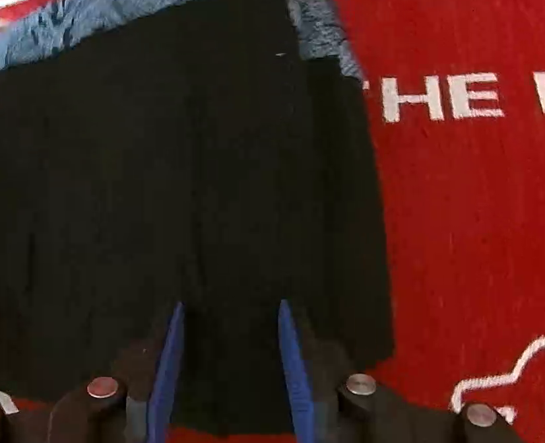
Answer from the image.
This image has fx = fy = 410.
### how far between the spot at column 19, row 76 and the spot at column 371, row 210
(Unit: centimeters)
18.4

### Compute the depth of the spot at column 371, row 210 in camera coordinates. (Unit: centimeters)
14.7

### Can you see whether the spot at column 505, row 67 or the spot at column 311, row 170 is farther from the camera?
spot at column 505, row 67

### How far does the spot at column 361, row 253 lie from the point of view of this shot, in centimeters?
14.4

